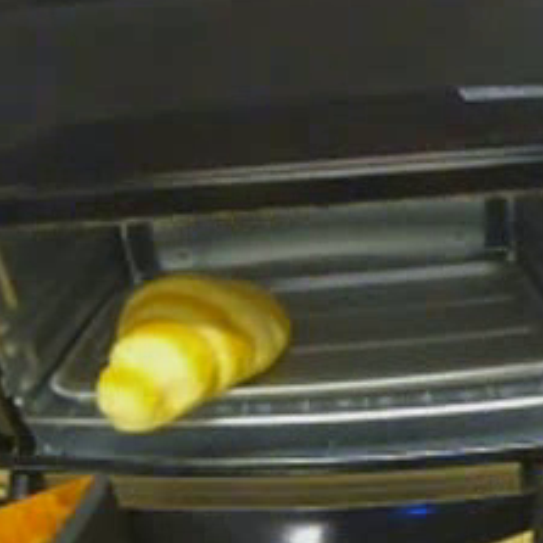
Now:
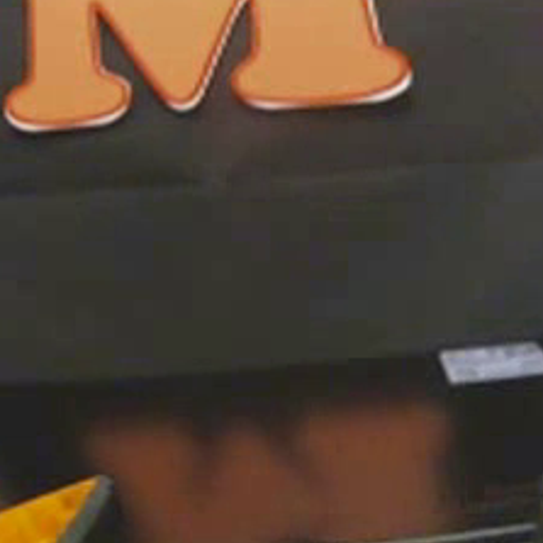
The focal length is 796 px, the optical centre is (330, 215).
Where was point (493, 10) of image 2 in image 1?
out of view
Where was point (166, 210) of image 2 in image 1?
[218, 18]
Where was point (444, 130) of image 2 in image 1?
out of view
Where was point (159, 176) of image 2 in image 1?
out of view
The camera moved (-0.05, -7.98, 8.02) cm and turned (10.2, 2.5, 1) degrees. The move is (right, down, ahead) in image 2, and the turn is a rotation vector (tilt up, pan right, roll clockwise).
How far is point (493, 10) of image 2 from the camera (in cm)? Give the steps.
In image 1: out of view, so can't triangulate
Estimated depth ~ 68.6 cm
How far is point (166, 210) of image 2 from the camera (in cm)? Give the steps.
In image 1: (218, 18)
Lens distortion: too large to triangulate
Estimated depth ~ 70.3 cm
